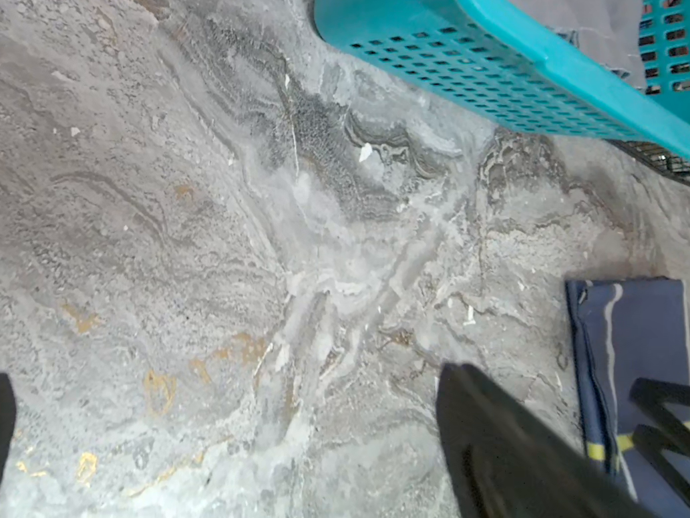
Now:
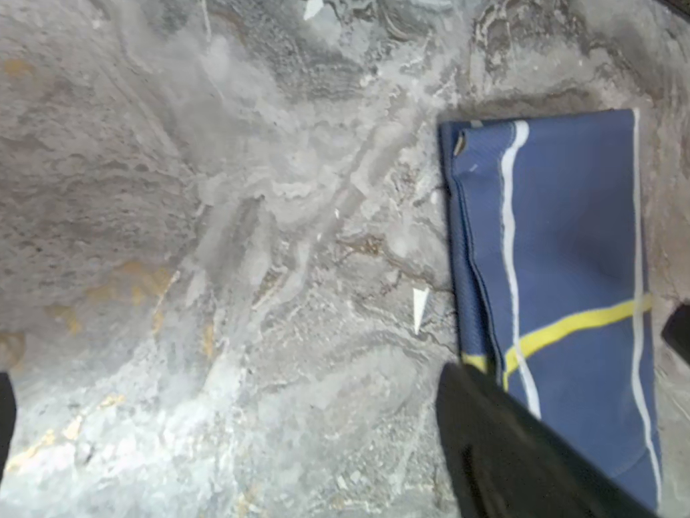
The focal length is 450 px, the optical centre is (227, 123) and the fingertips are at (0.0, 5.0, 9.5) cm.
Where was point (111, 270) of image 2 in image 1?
[229, 338]
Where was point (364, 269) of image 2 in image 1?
[398, 355]
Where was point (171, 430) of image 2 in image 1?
[262, 468]
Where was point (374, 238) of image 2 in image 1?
[406, 331]
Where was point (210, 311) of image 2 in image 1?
[291, 376]
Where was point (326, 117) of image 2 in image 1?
[372, 234]
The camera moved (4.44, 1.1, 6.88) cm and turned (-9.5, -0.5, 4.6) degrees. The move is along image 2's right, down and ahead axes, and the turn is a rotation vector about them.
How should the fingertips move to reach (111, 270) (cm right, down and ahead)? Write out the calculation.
Match in image 1: (229, 338)
Lens distortion: small
With the camera's turn undone = (229, 338) rotated by (9.5, 0.5, -4.6) degrees = (246, 252)
Shift in x = 246 - 111 = 135 px
Pixels from centre = 246 - 227 = 19 px
Depth = (focal length * move right - pixels from centre * move ahead) / shift = (450 * 4.44 - 19 * 6.88) / 135 = (1998 - 130.72) / 135 = 1867.28 / 135 = 13.8 cm
Right of the camera ~ -3.6 cm
Down from the camera ~ 4.2 cm
From the fingertips = (right, down, depth) - fingertips = (-3.6, 4.2, 13.8) - (0.0, 5.0, 9.5) = (-3.6, -0.8, 4.3) cm
Between the fingers? no
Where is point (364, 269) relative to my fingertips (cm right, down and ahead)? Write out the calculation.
Match in image 1: (398, 355)
Lens distortion: small
With the camera's turn undone = (398, 355) rotated by (9.5, 0.5, -4.6) degrees = (405, 255)
Shift in x = 405 - 364 = 41 px
Pixels from centre = 405 - 227 = 178 px
Depth = (focal length * move right - pixels from centre * move ahead) / shift = (450 * 4.44 - 178 * 6.88) / 41 = (1998 - 1224.64) / 41 = 773.36 / 41 = 18.9 cm
Right of the camera ~ 5.8 cm
Down from the camera ~ 5.7 cm
From the fingertips = (right, down, depth) - fingertips = (5.8, 5.7, 18.9) - (0.0, 5.0, 9.5) = (5.8, 0.7, 9.4) cm
Between the fingers? no
